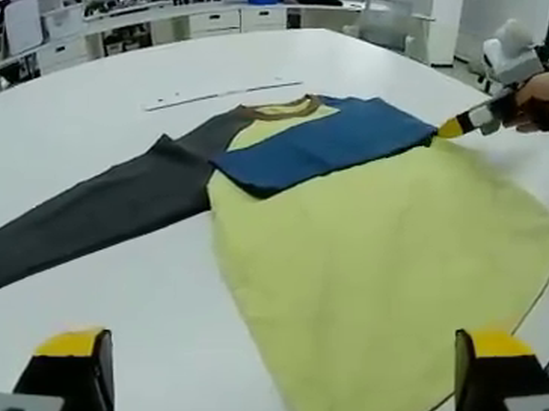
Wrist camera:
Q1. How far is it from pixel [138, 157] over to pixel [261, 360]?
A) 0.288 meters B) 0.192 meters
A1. A

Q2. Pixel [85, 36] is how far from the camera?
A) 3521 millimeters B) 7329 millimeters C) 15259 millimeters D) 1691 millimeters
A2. D

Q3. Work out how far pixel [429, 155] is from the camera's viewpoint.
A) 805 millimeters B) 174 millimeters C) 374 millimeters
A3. C

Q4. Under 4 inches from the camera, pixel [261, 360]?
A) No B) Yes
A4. A

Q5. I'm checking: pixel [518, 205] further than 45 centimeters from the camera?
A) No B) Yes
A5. A

